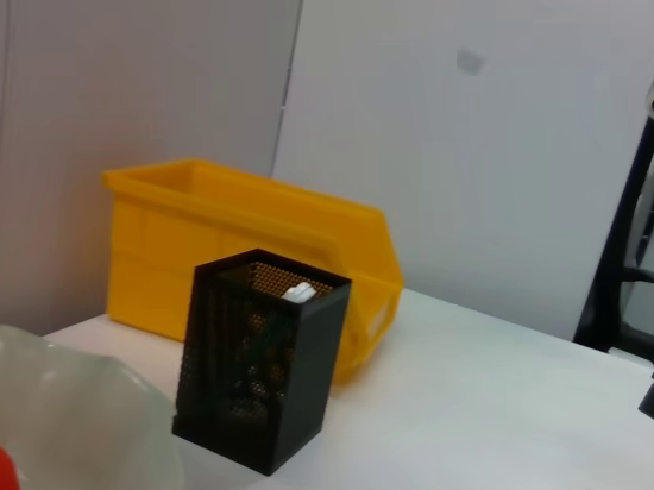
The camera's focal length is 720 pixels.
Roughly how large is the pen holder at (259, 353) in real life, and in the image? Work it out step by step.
True size ≈ 13.1 cm
Edge pixels: (235, 461), (278, 256)
Apparent size = √((278 - 235)² + (461 - 256)²) = 209 px
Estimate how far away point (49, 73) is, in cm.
50.8
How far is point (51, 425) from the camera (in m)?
0.388
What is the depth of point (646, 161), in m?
1.507
